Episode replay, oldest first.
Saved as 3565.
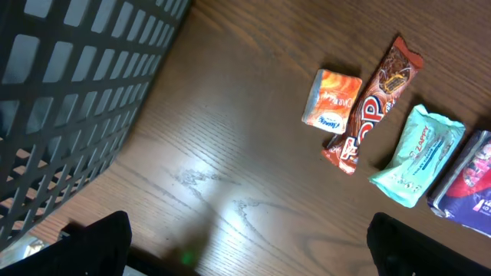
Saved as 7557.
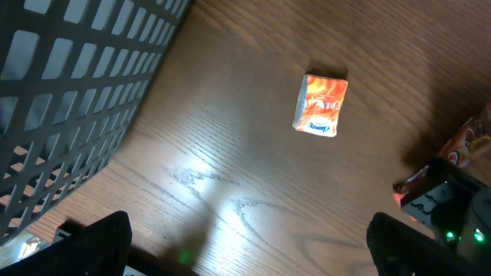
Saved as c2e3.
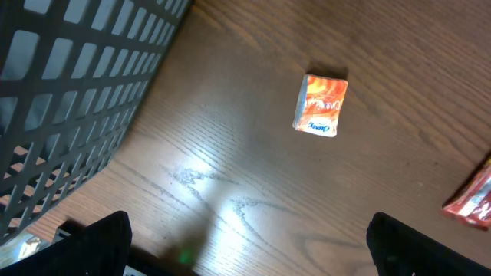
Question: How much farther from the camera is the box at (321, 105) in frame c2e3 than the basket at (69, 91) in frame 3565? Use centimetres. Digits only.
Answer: 14.4

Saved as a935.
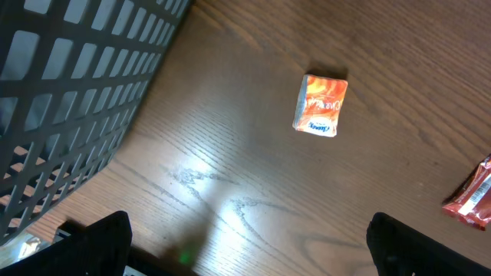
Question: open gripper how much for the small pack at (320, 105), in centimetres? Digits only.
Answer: 5.5

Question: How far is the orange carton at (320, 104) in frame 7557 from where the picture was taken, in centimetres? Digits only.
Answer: 31.5

